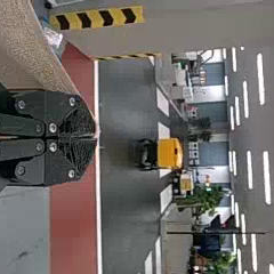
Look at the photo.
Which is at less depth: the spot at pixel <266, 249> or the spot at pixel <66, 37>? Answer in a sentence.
The closer one is the spot at pixel <66, 37>.

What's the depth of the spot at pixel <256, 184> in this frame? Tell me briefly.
Close to 6.77 m.

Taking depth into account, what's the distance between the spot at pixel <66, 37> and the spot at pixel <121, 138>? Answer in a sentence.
The distance is about 1.79 m.

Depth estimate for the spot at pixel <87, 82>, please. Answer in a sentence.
I'd estimate 2.85 m.

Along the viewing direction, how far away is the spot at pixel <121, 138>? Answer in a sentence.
I'd say 3.84 m.

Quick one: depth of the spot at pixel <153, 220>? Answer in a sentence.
It's 5.49 m away.

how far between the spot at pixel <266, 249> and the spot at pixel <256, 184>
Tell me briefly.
Roughly 1.77 m.

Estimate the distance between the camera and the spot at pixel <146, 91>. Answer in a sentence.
It's 5.48 m away.

